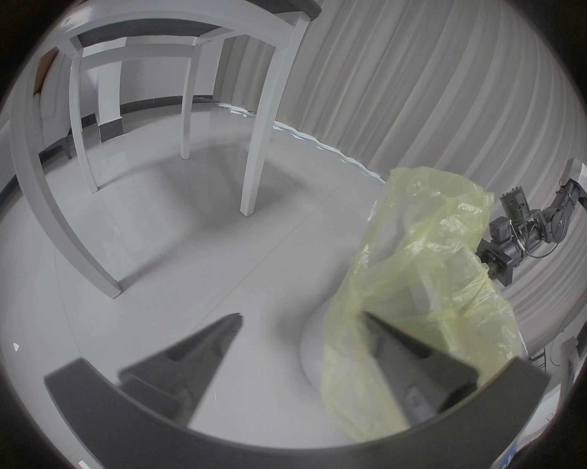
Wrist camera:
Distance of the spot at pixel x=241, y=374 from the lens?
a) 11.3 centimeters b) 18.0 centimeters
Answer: b
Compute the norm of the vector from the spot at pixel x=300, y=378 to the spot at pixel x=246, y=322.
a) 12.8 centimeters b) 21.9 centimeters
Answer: a
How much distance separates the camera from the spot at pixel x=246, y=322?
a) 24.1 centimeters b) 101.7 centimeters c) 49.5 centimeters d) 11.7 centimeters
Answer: a
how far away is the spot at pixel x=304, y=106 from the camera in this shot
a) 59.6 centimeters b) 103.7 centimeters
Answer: b
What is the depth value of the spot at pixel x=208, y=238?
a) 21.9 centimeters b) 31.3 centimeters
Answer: b
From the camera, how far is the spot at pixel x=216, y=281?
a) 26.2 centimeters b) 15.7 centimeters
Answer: a
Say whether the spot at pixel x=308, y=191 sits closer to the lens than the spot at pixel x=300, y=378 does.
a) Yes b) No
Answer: b
